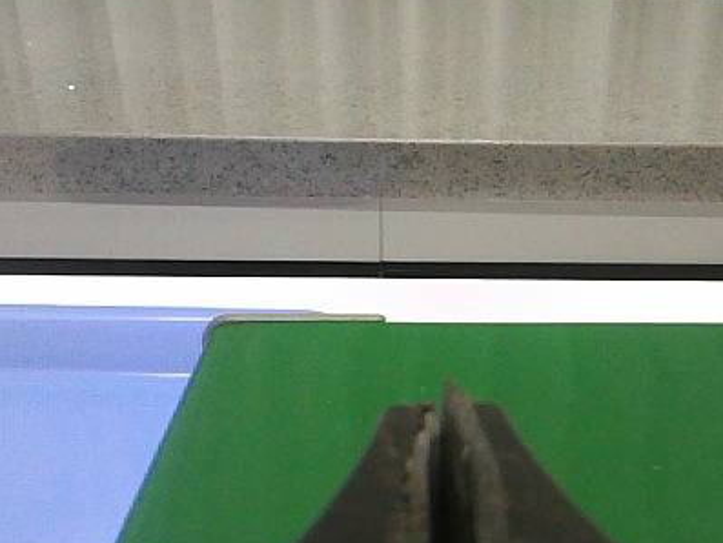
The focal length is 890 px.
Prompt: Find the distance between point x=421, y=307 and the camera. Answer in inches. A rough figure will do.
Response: 22 inches.

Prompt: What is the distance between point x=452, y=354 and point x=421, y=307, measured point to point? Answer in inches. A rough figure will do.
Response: 7 inches.

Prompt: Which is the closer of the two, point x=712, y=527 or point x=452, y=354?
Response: Point x=712, y=527.

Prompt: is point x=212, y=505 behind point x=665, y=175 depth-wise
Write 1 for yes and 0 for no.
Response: 0

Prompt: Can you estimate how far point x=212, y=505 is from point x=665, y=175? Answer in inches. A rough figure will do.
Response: 15 inches.

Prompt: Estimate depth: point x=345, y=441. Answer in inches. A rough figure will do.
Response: 13 inches.

